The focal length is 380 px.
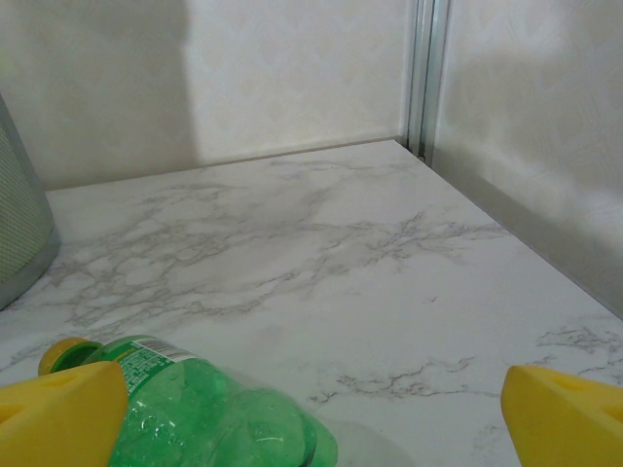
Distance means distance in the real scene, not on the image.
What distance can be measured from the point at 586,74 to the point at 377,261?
0.694 ft

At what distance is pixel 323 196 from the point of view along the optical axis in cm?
39.7

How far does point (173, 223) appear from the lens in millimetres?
367

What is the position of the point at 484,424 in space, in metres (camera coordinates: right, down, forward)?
(0.086, 0.094, 0.190)

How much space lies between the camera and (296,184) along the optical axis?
1.382 ft

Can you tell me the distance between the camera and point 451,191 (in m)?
0.391

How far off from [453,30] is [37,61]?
0.444 meters

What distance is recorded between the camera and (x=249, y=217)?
36.8 centimetres

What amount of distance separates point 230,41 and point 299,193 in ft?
0.608

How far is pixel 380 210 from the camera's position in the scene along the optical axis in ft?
1.204

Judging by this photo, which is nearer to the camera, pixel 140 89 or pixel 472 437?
pixel 472 437

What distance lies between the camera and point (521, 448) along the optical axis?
86mm

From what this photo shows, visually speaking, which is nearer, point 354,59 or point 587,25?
point 587,25

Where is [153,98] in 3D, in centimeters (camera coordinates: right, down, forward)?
(-17.8, -15.5, 42.8)

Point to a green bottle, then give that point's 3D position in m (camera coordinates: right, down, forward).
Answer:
(204, 413), at (-0.041, 0.068, 0.146)

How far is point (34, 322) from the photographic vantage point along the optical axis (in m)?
0.265

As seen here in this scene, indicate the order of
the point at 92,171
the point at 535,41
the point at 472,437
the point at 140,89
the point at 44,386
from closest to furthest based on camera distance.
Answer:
1. the point at 44,386
2. the point at 472,437
3. the point at 535,41
4. the point at 140,89
5. the point at 92,171

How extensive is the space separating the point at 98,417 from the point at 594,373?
9.58 inches
